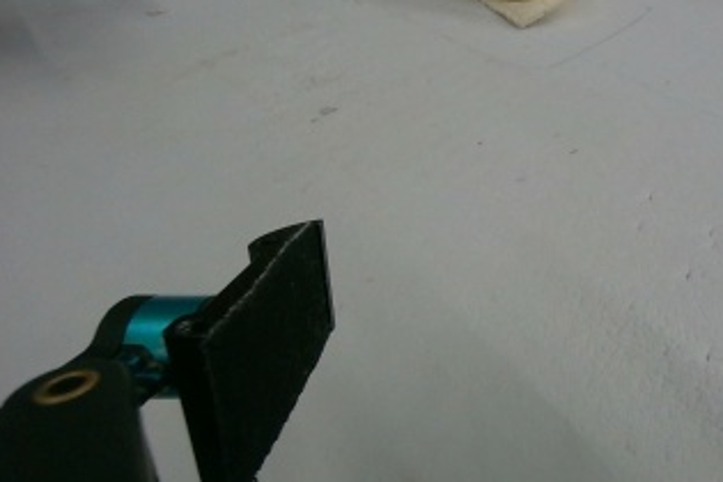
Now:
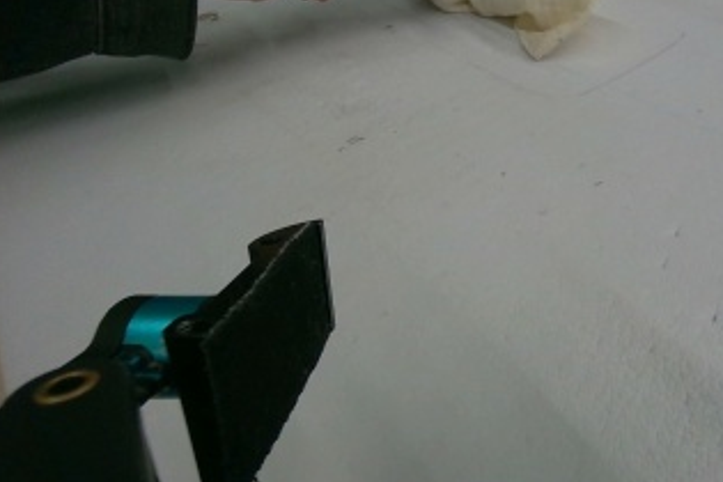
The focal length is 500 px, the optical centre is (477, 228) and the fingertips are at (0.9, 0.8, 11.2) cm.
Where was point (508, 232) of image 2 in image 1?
[488, 200]
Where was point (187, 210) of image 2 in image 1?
[155, 186]
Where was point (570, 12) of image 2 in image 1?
out of view
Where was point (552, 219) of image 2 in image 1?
[530, 185]
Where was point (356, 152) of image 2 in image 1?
[330, 123]
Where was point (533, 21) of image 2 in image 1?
out of view
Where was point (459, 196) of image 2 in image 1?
[438, 165]
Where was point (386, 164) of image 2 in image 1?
[361, 134]
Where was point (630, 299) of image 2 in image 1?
[608, 260]
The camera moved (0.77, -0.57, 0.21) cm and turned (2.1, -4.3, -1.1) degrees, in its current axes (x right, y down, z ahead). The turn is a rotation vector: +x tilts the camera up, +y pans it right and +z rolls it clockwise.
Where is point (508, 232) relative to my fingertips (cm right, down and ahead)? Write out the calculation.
Match in image 1: (488, 200)
Lens distortion: small
With the camera's turn undone = (488, 200) rotated by (-2.1, 4.3, 1.1) degrees = (526, 219)
Parallax in x = 526 - 508 = 18 px
Pixels from centre = 526 - 477 = 49 px
Depth = (focal length · move right - pixels from centre · move ahead) / parallax = (500 · 0.77 - 49 · 0.21) / 18 = (385 - 10.29) / 18 = 374.71 / 18 = 20.8 cm
Right of the camera = (x - centre x) · depth / focal length = (508 - 477) · 20.8 / 500 = 1.3 cm
Down from the camera = (y - centre y) · depth / focal length = (232 - 228) · 20.8 / 500 = 0.2 cm
Offset = (right, down, depth) - fingertips = (1.3, 0.2, 20.8) - (0.9, 0.8, 11.2) = (0.4, -0.6, 9.6) cm
Between the fingers? no
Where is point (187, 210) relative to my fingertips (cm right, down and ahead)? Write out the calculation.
Match in image 1: (155, 186)
Lens distortion: small
With the camera's turn undone = (155, 186) rotated by (-2.1, 4.3, 1.1) degrees = (207, 200)
Parallax in x = 207 - 187 = 20 px
Pixels from centre = 207 - 477 = -270 px
Depth = (focal length · move right - pixels from centre · move ahead) / parallax = (500 · 0.77 - (-270) · 0.21) / 20 = (385 - (-56.7)) / 20 = 441.7 / 20 = 22.1 cm
Right of the camera ≈ -13.0 cm
Down from the camera ≈ -0.8 cm
Offset = (right, down, depth) - fingertips = (-13.0, -0.8, 22.1) - (0.9, 0.8, 11.2) = (-13.9, -1.6, 10.9) cm
Between the fingers? no
